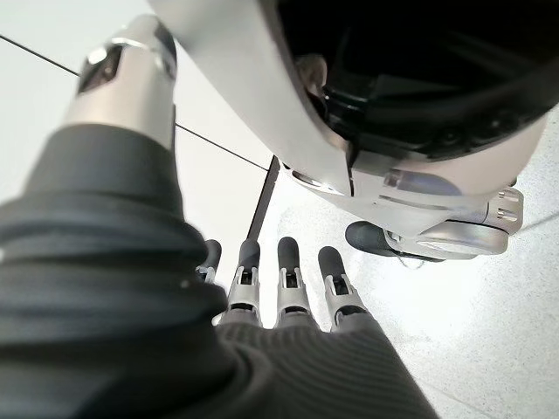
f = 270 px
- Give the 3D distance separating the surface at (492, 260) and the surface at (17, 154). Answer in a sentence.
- From the surface at (492, 260) to the surface at (17, 154) it is 68.1 centimeters.
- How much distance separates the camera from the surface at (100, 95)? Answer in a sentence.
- The surface at (100, 95) is at a depth of 6.5 centimeters.
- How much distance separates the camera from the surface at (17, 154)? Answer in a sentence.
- From the viewpoint of this photo, the surface at (17, 154) is 25.8 centimeters away.
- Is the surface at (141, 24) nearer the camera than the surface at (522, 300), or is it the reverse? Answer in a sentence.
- Measured from the camera, the closer of the surface at (141, 24) and the surface at (522, 300) is the surface at (141, 24).
